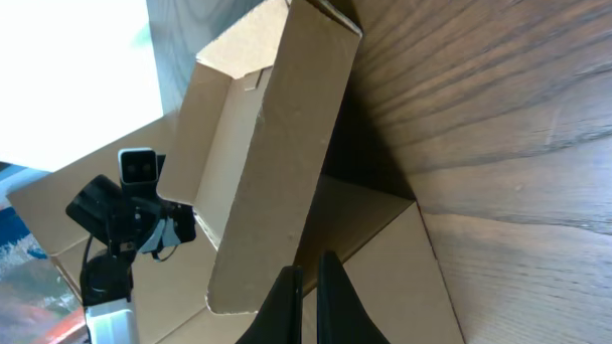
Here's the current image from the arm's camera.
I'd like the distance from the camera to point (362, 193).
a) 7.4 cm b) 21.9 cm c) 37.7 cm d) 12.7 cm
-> b
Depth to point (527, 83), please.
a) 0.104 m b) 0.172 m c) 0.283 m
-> a
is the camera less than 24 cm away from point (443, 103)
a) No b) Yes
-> b
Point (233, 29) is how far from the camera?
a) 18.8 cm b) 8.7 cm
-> a
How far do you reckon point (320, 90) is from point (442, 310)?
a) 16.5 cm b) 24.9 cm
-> a
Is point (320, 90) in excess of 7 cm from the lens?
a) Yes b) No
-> a
